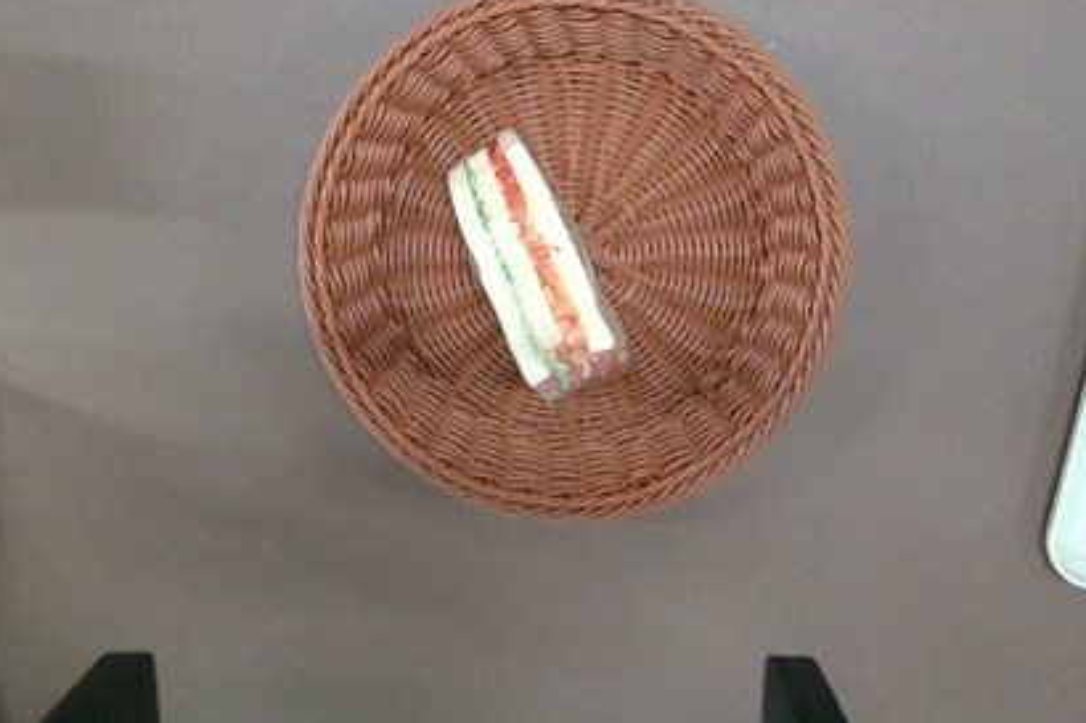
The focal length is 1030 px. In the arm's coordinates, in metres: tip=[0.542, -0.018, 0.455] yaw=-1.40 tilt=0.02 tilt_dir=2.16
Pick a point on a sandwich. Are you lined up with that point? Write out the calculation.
Sandwich: pixel (539, 263)
Going straight down, the gripper lands at: (531, 328)
Gap right in the image ≈ 0.004 m
Gap up in the image ≈ 0.030 m
Image right, in the arm's axes = (cos(yaw), sin(yaw)) = (cos(-1.40), sin(-1.40)) = (0.170, -0.985)
Image up, in the arm's axes = (-sin(yaw), cos(yaw)) = (0.985, 0.170)
Move = gap right × image right + gap up × image up = 0.004 × (0.170, -0.985) + 0.030 × (0.985, 0.170) = (0.030, 0.001) m
New position = tip + move = (0.542, -0.018) + (0.030, 0.001) = (0.572, -0.017) m
Length of the move = √(0.030² + 0.001²) = 0.030 m
Lined up (within 0.02 m)? 0.030 ≥ 0.02, so no
